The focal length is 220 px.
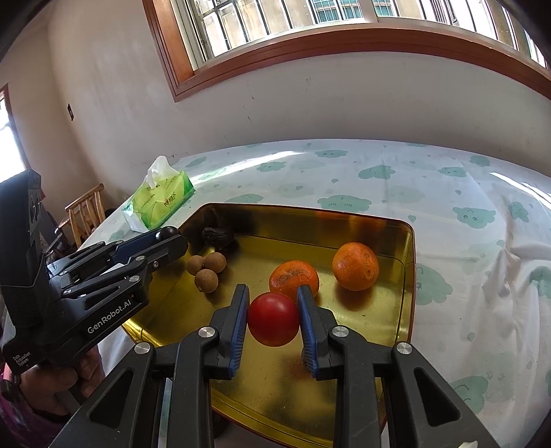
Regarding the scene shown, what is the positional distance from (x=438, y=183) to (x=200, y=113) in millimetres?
807

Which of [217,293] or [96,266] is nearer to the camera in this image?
[96,266]

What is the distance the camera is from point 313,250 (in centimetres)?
22.6

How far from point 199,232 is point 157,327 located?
127mm

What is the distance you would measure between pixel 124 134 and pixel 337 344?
154.1cm

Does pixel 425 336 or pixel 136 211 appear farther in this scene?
pixel 136 211

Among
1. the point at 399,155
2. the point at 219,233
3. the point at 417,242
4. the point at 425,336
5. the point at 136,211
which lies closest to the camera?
the point at 425,336

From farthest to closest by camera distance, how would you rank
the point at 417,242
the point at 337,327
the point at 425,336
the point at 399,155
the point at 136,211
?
the point at 399,155 → the point at 136,211 → the point at 417,242 → the point at 425,336 → the point at 337,327

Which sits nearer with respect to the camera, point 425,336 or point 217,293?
point 425,336

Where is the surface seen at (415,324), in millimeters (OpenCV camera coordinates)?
(114, 80, 134)

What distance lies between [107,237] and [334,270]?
49.5cm

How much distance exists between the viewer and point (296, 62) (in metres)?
0.477

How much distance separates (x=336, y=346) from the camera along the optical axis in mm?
69

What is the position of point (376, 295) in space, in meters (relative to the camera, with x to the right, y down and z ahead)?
(0.088, 0.061, 0.166)

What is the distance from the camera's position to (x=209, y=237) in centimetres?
24.3

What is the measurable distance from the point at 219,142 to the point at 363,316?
80.4cm

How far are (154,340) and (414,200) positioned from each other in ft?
1.179

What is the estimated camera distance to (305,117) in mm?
581

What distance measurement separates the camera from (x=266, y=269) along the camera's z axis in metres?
0.223

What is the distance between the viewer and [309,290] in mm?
110

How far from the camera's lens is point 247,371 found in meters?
0.141

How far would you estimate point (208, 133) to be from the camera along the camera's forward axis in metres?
0.784

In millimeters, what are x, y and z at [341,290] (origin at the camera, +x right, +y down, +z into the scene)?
(59, 59, 181)
